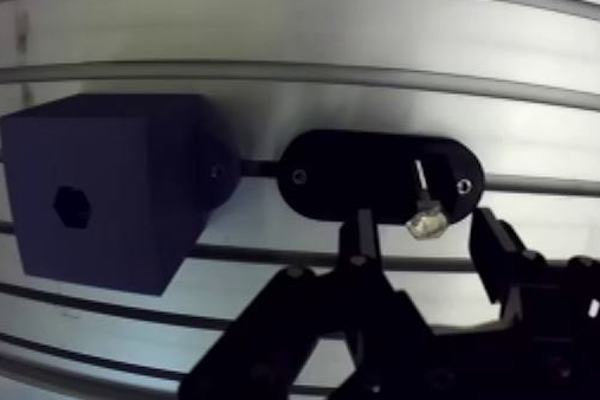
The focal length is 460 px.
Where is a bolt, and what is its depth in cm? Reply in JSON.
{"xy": [424, 218], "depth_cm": 18.3}
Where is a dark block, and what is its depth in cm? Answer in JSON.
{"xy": [118, 144], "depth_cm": 15.4}
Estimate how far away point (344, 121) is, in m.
0.22
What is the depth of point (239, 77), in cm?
22.1
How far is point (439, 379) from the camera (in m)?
0.08
